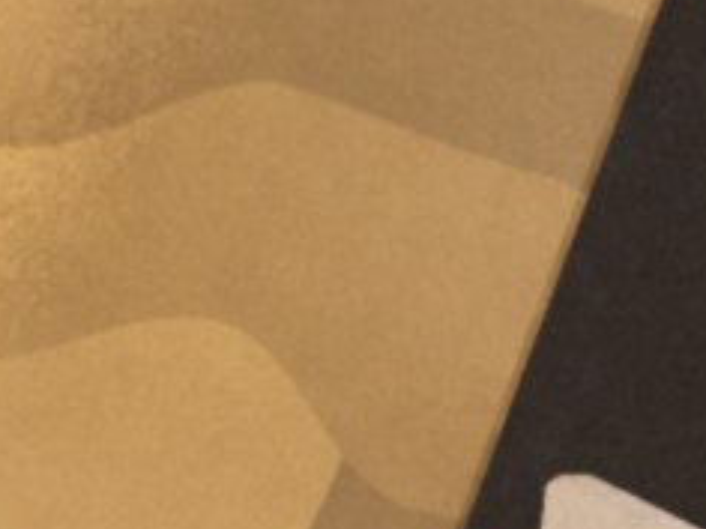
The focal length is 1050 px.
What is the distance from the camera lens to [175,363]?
102 millimetres

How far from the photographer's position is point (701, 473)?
0.485 m

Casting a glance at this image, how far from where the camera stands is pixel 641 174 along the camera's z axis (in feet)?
1.898

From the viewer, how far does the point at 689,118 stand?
551 mm

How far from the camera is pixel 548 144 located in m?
0.105

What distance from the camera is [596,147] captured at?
10.6 centimetres

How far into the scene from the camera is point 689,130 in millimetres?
549
